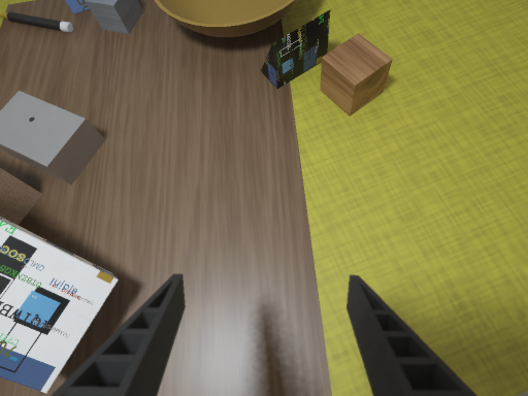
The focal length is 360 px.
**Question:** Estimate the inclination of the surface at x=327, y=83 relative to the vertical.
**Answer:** 0 deg

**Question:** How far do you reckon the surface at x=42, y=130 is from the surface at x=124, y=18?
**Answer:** 14 cm

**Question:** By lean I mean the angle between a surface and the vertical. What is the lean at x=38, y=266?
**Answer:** 51 deg

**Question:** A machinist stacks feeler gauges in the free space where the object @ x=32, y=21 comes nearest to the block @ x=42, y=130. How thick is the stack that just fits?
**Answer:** 9 cm

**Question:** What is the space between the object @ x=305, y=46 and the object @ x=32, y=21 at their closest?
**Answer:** 20 cm

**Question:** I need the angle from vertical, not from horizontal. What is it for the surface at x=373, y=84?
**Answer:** 0 deg

